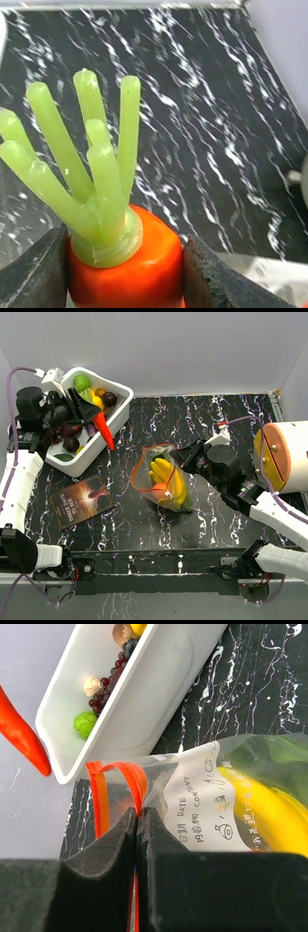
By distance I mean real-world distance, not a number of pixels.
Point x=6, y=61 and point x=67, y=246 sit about 0.463 m from each other.
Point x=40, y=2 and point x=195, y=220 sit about 0.381 m from each other.
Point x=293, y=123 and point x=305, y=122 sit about 0.036 m from each other.
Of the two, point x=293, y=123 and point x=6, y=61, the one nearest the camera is point x=6, y=61.
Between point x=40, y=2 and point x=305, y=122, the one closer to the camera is point x=40, y=2.
